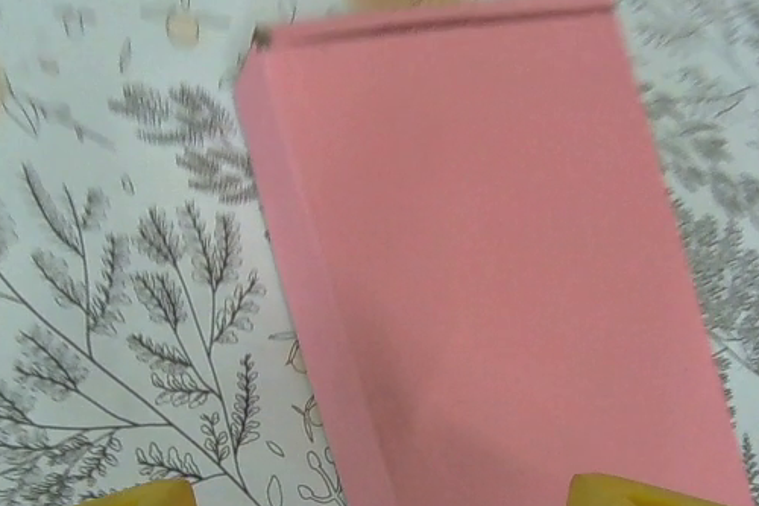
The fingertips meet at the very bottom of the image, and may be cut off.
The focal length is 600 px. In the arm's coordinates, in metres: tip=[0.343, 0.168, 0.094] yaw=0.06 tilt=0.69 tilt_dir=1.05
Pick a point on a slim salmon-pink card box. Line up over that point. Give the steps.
Slim salmon-pink card box: at (471, 222)
Spot straight below the gripper: (260, 440)
Offset right in the picture ~ 0.052 m
Offset up in the picture ~ 0.060 m
Picture right, in the arm's axes = (cos(yaw), sin(yaw)) = (cos(0.06), sin(0.06)) = (0.998, 0.060)
Picture up, in the arm's axes = (-sin(yaw), cos(yaw)) = (-0.060, 0.998)
Move = offset right * picture right + offset up * picture up = 0.052 * (0.998, 0.060) + 0.060 * (-0.060, 0.998) = (0.048, 0.063) m
New position = tip + move = (0.343, 0.168) + (0.048, 0.063) = (0.391, 0.231) m
Distance to move = sqrt(0.048**2 + 0.063**2) = 0.079 m
Already lined up (within 0.02 m)? 0.079 >= 0.02, so no
